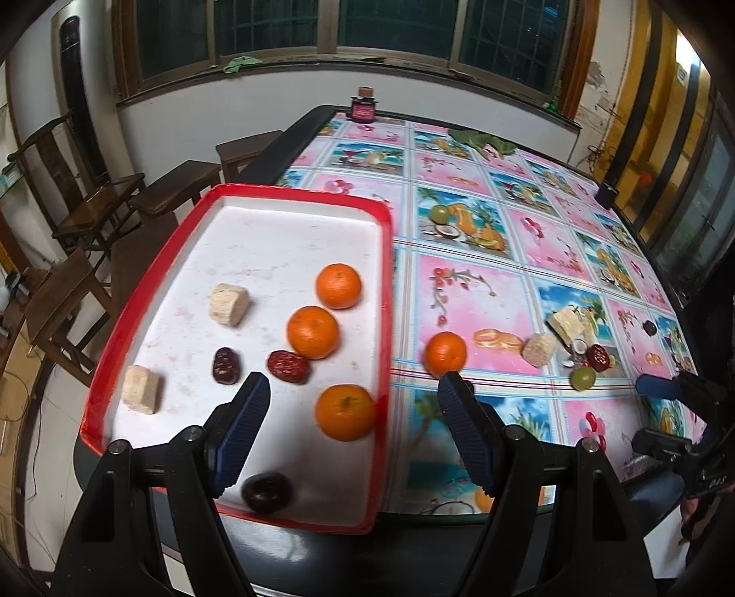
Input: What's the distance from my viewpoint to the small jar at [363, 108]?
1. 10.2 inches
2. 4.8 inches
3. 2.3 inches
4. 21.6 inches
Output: 4. 21.6 inches
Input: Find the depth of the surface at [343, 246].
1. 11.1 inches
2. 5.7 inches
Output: 1. 11.1 inches
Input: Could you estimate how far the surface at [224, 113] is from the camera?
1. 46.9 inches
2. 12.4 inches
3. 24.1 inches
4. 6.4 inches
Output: 1. 46.9 inches
